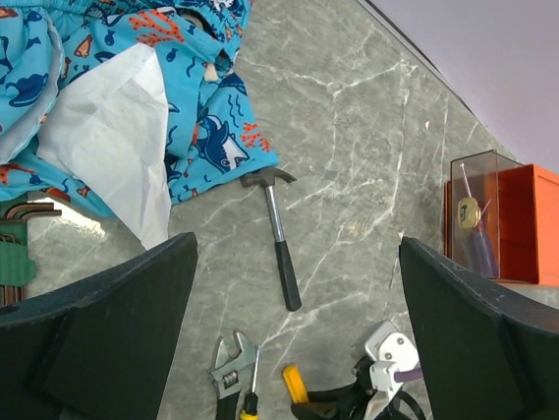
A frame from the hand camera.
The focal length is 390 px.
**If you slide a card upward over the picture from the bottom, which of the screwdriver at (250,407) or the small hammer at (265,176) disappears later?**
the small hammer

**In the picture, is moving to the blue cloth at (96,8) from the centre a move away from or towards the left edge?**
towards

